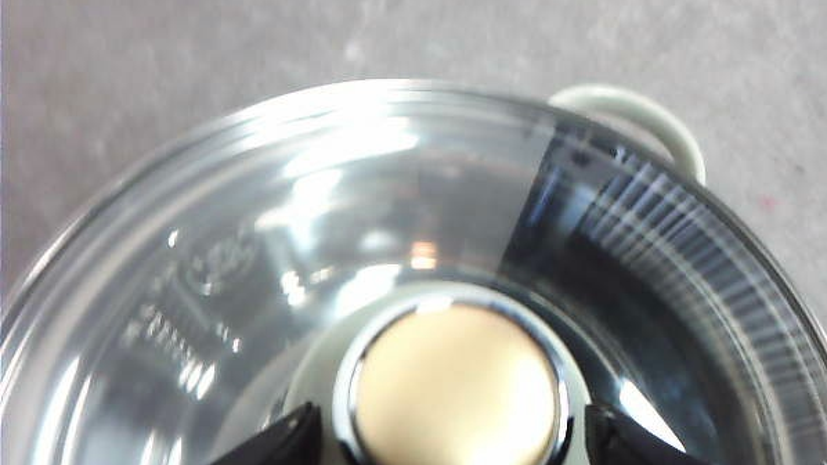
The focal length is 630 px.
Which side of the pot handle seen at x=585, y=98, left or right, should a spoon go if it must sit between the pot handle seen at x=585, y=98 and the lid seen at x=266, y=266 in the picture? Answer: Left.
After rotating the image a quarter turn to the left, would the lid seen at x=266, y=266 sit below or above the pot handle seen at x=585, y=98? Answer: Below.
